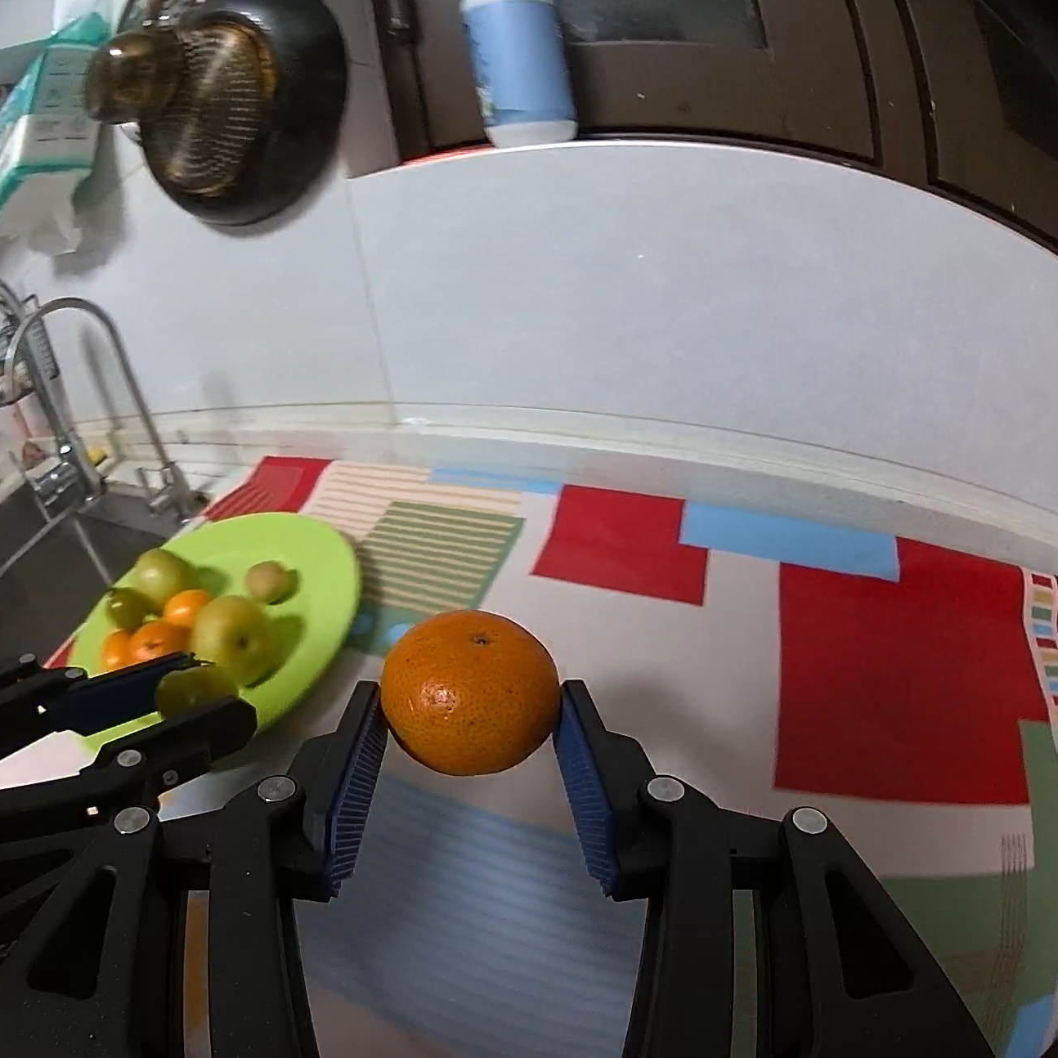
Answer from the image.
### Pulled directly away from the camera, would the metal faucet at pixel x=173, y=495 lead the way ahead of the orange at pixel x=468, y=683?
Yes.

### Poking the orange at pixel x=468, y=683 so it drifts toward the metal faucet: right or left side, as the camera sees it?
Right.

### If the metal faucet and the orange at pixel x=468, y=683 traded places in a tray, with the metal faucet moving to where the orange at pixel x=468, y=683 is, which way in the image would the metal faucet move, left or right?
Right.

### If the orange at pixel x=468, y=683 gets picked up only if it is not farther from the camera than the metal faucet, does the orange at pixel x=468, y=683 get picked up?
Yes.

